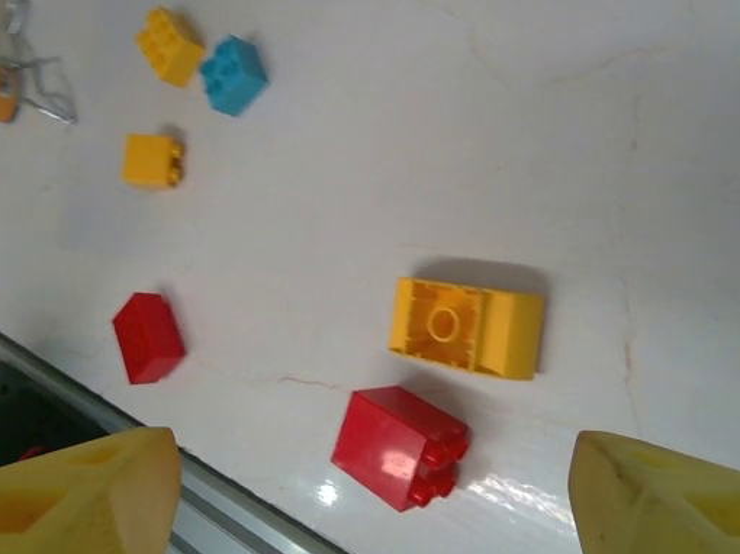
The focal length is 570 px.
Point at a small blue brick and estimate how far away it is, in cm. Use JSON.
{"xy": [232, 73], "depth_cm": 32.6}
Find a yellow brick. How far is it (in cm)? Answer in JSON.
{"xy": [153, 166], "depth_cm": 36.3}
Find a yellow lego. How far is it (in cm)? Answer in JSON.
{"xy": [475, 329], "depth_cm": 20.8}
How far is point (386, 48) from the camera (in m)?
0.277
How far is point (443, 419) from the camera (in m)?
0.229
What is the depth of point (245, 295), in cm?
32.2
